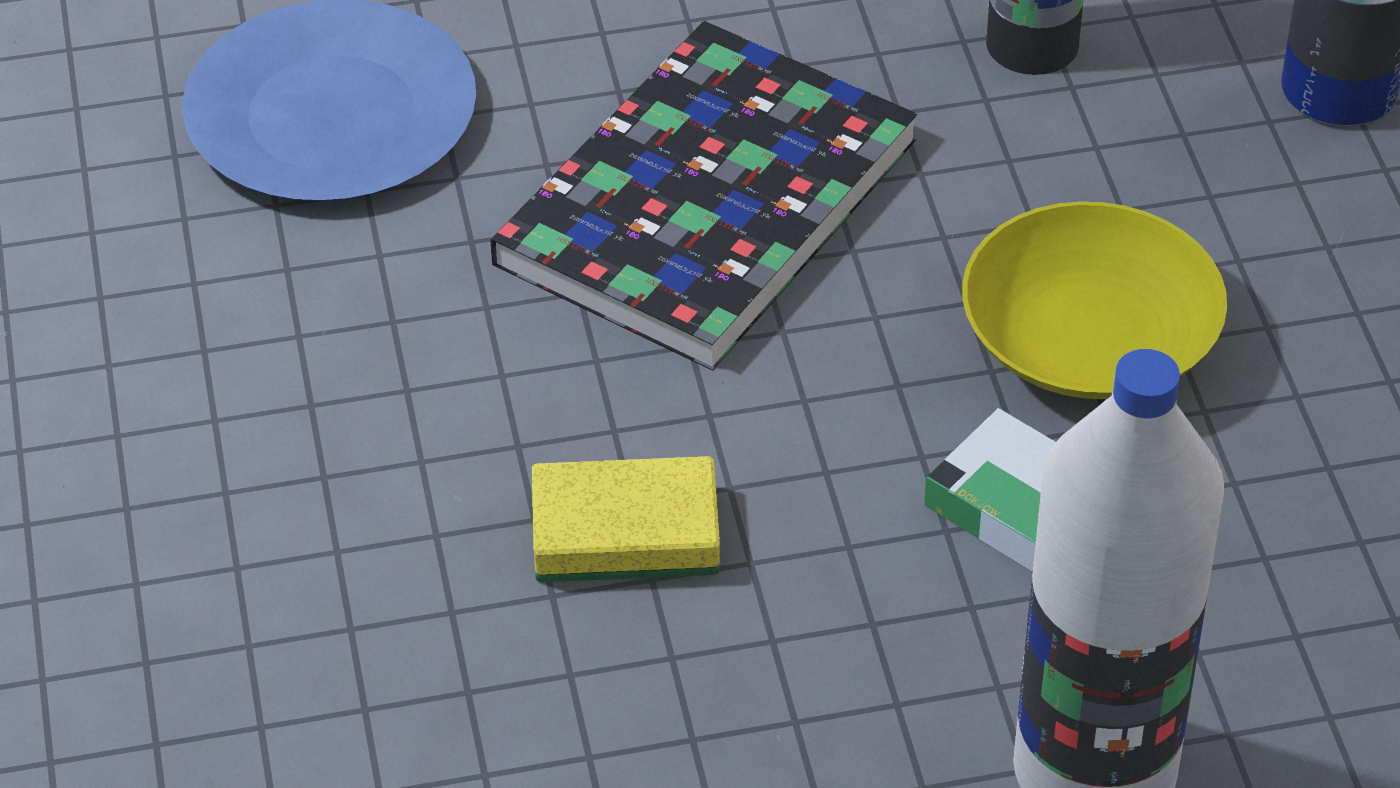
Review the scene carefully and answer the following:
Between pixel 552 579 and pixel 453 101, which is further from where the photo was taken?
pixel 453 101

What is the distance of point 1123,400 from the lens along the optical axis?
5.319 feet

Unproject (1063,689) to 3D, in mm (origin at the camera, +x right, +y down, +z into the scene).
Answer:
(184, 149, 1747)

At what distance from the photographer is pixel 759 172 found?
2.124m

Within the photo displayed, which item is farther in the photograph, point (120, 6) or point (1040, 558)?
point (120, 6)

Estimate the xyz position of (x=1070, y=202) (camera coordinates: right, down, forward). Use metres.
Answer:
(0.224, -0.116, 2.085)

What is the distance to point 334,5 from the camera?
2240 millimetres

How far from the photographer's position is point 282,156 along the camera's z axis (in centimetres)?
216.4

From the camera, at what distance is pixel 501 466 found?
78.57 inches

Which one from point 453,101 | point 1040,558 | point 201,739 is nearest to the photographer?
point 1040,558

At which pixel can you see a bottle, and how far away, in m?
(1118, 589), 1.673 m

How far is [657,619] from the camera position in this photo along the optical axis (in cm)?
192.0

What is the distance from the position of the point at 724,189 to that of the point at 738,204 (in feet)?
0.051

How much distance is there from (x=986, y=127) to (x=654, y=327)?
27.7 cm

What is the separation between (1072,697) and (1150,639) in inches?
2.51

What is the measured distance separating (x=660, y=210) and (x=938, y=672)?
371 mm

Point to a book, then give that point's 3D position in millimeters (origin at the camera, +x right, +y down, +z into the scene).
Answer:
[705,193], at (3, -123, 2112)

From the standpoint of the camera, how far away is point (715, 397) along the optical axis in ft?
6.662

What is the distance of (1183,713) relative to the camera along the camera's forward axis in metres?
1.781
